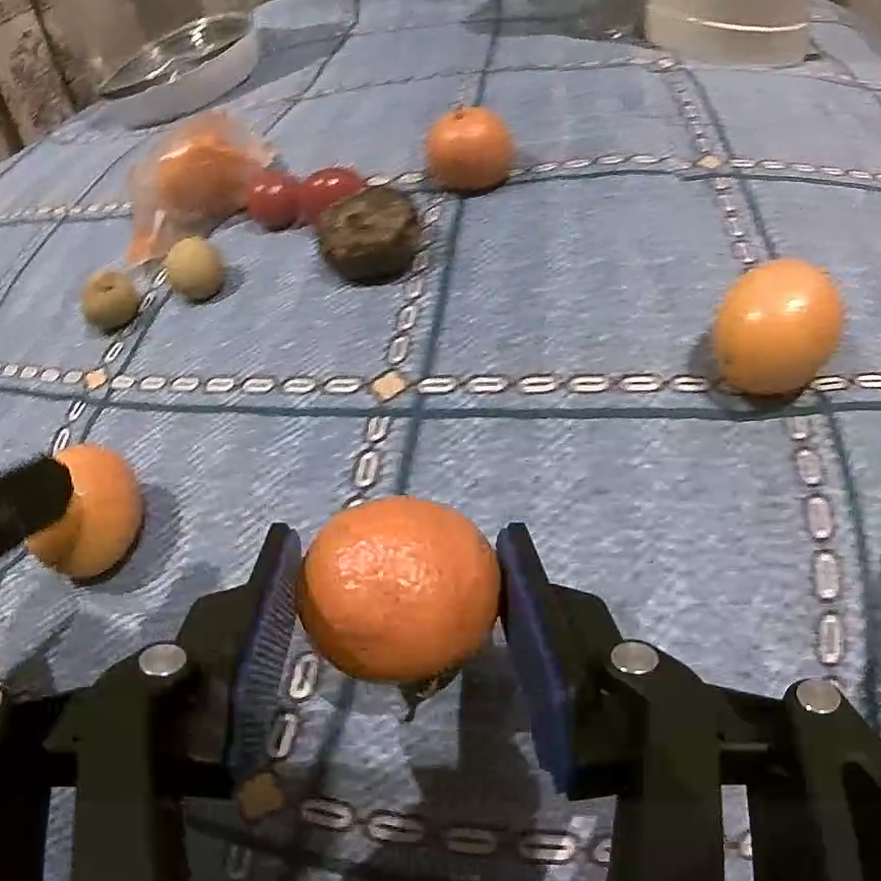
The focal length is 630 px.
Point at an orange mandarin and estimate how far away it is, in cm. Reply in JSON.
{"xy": [397, 586], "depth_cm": 10.1}
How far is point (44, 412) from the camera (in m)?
0.24
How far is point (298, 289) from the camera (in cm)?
25.1
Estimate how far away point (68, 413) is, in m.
0.23
